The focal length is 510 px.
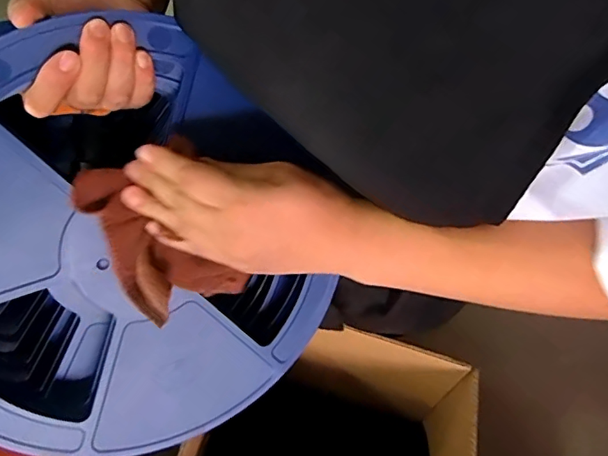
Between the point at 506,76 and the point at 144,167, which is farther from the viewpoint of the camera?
the point at 144,167

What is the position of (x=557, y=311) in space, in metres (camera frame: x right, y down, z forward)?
(0.156, 0.050, 0.331)

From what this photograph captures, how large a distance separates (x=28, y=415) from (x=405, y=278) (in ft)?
0.923

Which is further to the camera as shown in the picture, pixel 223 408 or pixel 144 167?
pixel 223 408

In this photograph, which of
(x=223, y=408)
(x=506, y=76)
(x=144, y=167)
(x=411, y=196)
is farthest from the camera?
(x=223, y=408)

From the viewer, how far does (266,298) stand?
1.508 ft

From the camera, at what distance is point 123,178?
1.124 ft

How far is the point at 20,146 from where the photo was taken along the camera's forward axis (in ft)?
1.053

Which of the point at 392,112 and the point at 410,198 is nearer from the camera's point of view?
the point at 392,112

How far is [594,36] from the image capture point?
7.08 inches

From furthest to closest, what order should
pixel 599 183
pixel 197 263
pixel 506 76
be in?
pixel 197 263, pixel 599 183, pixel 506 76

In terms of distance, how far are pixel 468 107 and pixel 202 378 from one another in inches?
11.79

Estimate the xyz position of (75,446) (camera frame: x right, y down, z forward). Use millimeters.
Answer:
(-169, 160, 386)

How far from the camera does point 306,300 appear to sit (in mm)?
439

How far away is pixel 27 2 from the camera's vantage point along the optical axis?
0.968 feet

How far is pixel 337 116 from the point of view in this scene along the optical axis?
0.278m

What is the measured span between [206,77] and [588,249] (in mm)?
267

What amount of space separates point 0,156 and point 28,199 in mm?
33

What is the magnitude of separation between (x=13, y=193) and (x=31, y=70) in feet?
0.264

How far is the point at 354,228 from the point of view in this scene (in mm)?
334

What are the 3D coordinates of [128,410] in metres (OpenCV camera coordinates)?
(-0.134, 0.137, 0.397)

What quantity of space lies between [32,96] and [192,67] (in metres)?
0.106

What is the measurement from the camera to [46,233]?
338 mm
